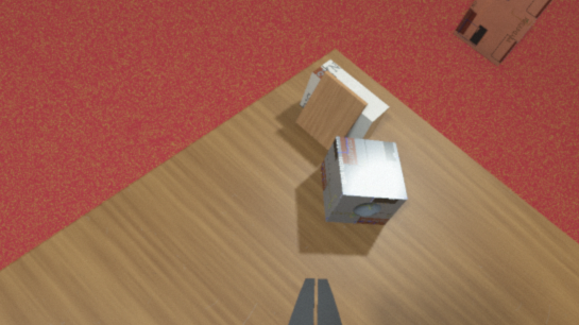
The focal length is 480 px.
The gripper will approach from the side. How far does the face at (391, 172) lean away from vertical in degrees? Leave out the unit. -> 90
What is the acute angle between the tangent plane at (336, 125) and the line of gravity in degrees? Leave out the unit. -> 18
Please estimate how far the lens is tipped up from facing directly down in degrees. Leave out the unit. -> 36
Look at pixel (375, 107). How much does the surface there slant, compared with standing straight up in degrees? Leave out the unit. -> 90
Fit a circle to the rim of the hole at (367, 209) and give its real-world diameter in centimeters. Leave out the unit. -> 3
